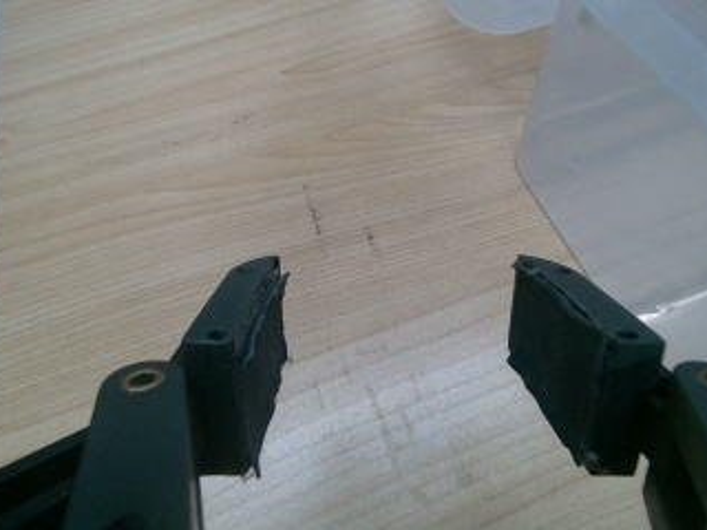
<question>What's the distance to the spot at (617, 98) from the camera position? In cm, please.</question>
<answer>Estimated at 15 centimeters.</answer>
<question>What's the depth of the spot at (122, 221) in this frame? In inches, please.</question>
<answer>9 inches, roughly.</answer>
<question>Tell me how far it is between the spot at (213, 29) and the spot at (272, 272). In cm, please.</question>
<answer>About 25 centimeters apart.</answer>
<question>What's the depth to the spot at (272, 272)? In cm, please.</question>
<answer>I'd estimate 10 centimeters.</answer>
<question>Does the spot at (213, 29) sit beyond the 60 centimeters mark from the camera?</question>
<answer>No.</answer>
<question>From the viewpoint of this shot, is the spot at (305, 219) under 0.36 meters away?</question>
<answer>Yes.</answer>
